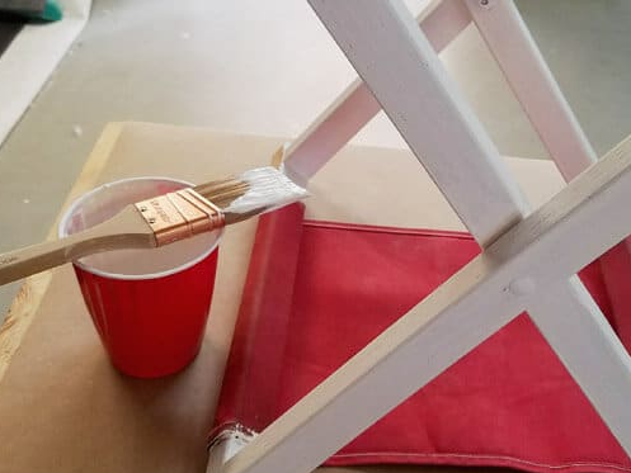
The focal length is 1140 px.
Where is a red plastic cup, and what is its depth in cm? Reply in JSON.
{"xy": [145, 284], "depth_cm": 64.6}
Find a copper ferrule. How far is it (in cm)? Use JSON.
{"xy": [179, 216], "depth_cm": 65.6}
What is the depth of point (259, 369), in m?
0.71
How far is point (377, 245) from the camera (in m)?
0.85
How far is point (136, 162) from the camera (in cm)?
88.7
